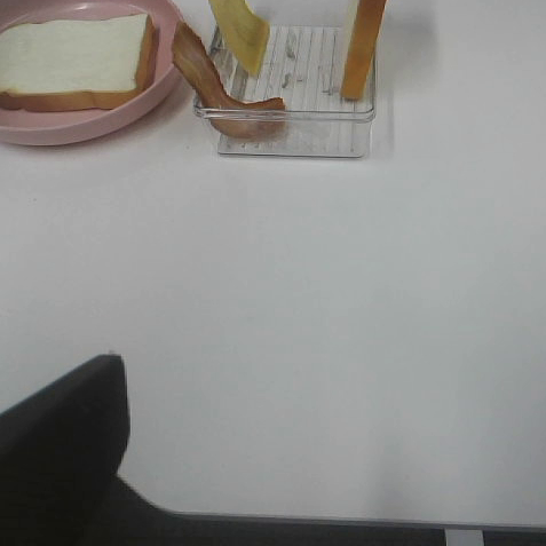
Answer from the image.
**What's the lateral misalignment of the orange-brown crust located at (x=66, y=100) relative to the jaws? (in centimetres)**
Should be 21.9 centimetres left.

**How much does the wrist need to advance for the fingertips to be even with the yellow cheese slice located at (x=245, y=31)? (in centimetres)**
Looks like 43.4 centimetres.

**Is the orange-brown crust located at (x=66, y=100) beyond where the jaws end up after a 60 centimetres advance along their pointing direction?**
no

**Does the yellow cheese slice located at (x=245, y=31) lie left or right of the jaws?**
My answer: left.

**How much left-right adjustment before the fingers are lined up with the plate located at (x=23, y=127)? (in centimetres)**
From here, 23.5 centimetres left.

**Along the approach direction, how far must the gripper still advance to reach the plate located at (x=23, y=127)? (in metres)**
About 0.339 metres, forward only.

